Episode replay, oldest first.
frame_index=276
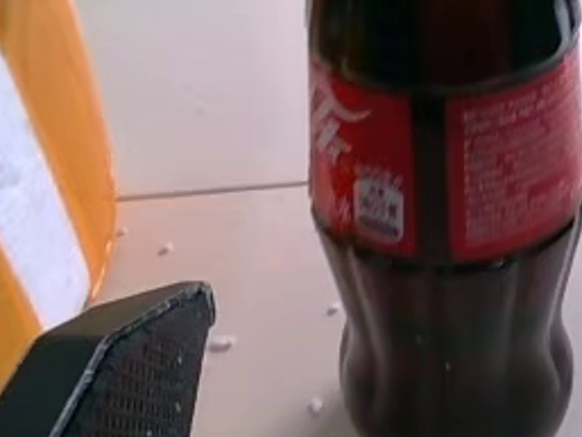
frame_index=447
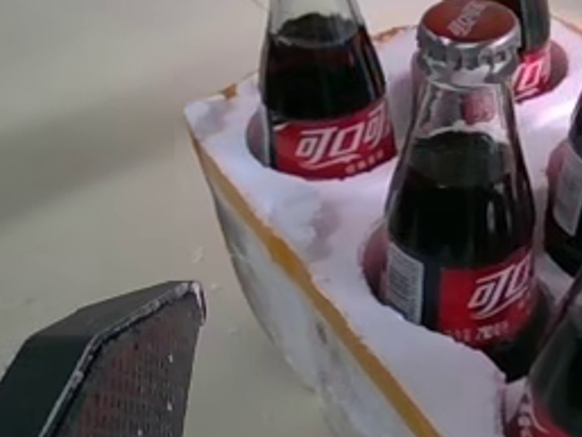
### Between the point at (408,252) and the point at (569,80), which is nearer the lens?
The point at (408,252)

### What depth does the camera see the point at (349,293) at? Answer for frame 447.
Around 27.7 cm

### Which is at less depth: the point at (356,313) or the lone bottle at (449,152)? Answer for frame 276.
The lone bottle at (449,152)

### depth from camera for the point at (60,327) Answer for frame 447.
Around 8.2 cm

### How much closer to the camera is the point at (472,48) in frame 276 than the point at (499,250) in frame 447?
11.1 cm

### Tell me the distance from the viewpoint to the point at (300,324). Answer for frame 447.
Around 31.9 cm

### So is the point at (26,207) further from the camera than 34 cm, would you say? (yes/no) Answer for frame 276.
No

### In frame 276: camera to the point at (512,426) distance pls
Around 20.1 cm

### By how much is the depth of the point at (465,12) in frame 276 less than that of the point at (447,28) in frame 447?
8.8 cm

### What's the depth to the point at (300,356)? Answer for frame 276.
Around 24.1 cm

